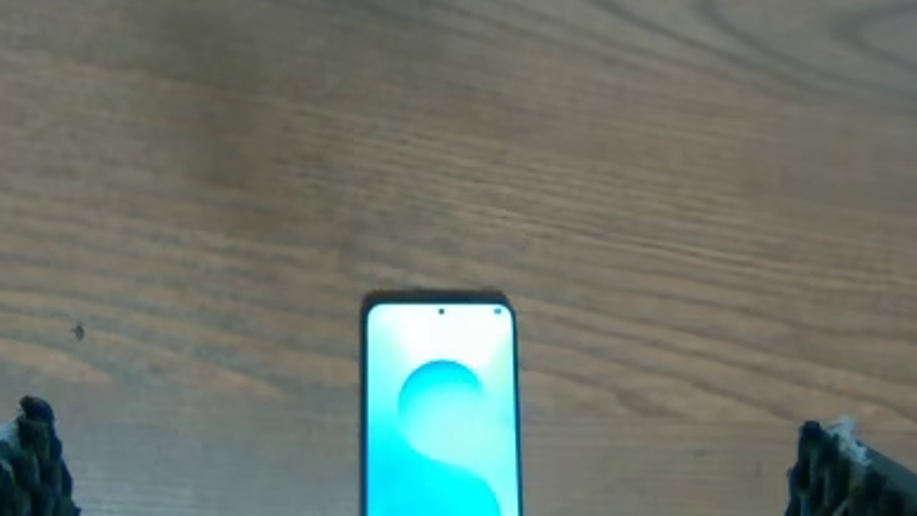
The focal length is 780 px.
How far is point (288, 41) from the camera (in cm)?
38.5
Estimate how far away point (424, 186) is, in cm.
38.8
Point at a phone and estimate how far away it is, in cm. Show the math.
Pixel: (443, 510)
Edge pixels: (362, 460), (519, 460)
Size in pixels = 519 − 362 = 157 px
Real size ≈ 7.3 cm
Depth = focal length × real size ÷ size in pixels = 780 × 7.3 ÷ 157 = 36.3 cm
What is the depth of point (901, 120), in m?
0.486
